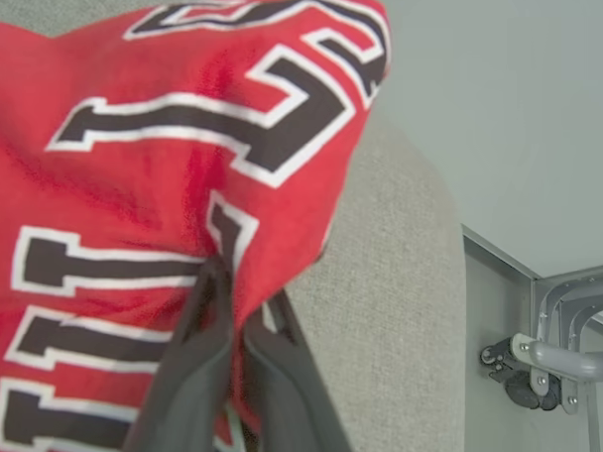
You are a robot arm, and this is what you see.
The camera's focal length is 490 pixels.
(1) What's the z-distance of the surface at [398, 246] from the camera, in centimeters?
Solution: Depth: 30.1 centimeters.
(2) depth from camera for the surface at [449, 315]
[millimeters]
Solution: Approximately 308 millimeters.
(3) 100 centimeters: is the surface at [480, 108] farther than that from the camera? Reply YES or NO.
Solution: NO
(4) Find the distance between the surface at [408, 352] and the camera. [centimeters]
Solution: About 27.5 centimeters.
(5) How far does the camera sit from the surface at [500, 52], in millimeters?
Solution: Roughly 556 millimeters.
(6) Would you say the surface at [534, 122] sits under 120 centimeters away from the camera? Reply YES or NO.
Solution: YES
